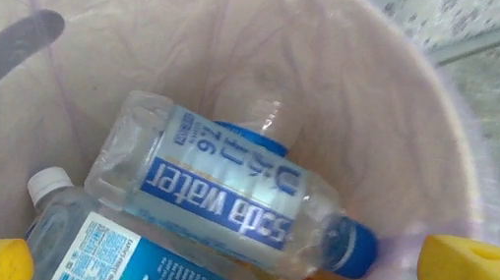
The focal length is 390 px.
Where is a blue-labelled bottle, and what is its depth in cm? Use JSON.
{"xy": [171, 167], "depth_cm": 17.8}
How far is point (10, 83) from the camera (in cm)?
24.7
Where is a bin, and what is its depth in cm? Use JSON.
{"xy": [17, 79], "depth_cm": 25.0}
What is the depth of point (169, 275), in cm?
18.7
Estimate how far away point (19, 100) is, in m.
0.258
